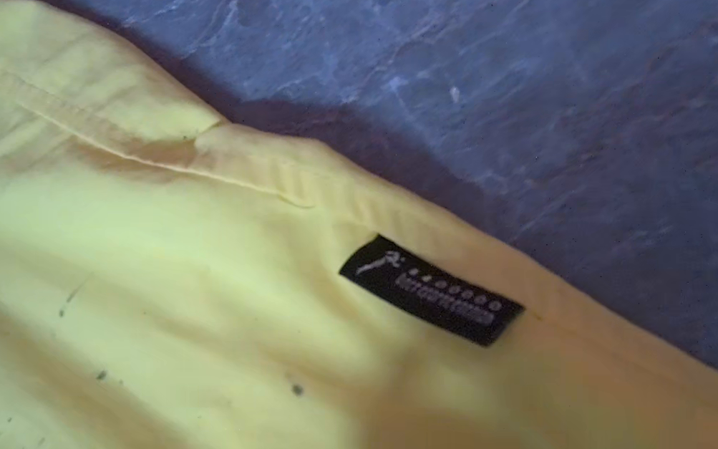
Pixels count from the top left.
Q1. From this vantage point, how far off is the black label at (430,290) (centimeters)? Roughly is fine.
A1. 11 cm

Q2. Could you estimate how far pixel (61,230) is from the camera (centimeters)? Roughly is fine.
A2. 16 cm

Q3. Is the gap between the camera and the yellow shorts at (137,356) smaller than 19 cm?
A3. Yep

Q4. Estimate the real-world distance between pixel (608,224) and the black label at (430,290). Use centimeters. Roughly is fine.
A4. 4 cm

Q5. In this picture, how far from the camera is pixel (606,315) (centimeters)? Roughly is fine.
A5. 9 cm

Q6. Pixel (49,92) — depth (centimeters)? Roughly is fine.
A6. 18 cm

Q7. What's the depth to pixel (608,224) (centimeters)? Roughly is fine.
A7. 10 cm

